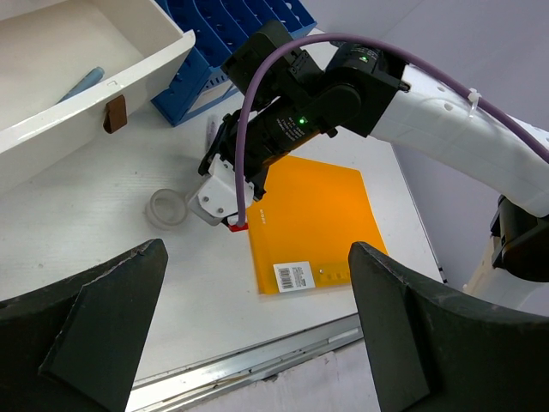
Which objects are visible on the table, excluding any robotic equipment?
White box, blue rack, orange folder, tape roll
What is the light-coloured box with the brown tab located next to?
The light-coloured box is next to the blue slotted rack.
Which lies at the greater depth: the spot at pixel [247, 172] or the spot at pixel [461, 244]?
spot at pixel [461, 244]
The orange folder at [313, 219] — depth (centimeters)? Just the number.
60
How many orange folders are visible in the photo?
One
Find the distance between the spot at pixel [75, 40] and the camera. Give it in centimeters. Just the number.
36
